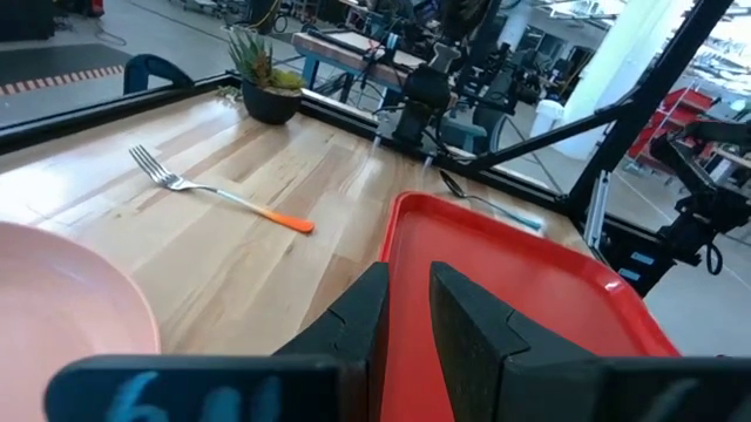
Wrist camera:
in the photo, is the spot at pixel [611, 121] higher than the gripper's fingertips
yes
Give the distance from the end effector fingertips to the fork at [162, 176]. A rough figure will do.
393 mm
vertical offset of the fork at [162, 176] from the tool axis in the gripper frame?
down 46 mm
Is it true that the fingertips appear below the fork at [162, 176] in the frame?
yes
